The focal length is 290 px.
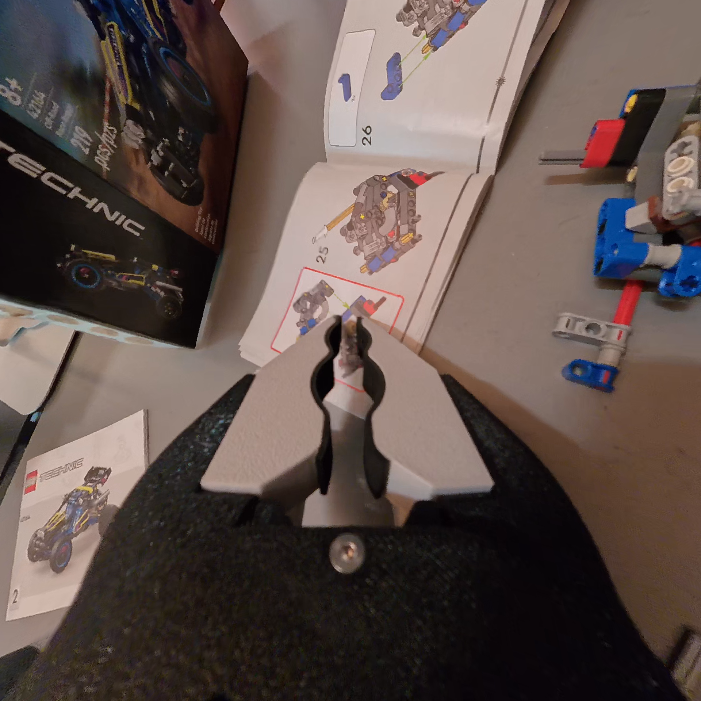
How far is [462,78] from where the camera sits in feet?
0.464

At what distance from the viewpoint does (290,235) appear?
17.0 cm

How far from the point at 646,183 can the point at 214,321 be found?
0.223 meters

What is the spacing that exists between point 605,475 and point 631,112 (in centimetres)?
12.8

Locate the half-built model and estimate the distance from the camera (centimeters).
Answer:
(652, 212), 9.4 centimeters

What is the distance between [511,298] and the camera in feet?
0.426

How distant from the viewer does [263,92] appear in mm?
241

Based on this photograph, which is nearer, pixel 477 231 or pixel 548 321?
pixel 548 321

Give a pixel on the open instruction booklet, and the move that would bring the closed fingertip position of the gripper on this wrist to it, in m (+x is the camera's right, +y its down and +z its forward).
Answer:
(383, 227), offset (0.016, -0.047, -0.006)

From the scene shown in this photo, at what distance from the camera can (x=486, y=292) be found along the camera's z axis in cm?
13.5

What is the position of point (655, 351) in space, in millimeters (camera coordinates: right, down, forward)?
(110, 0, 106)

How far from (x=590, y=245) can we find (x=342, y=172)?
12.7cm

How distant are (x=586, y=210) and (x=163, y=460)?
17.8 centimetres

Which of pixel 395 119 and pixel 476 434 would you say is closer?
pixel 476 434

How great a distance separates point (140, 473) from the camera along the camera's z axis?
18.8cm

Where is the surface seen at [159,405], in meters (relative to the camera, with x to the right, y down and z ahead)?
(-0.130, 0.037, 0.200)

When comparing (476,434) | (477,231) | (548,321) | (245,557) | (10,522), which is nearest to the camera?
(245,557)

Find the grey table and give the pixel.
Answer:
[526,433]

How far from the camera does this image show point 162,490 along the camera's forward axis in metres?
0.063

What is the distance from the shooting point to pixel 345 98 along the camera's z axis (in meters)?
0.167
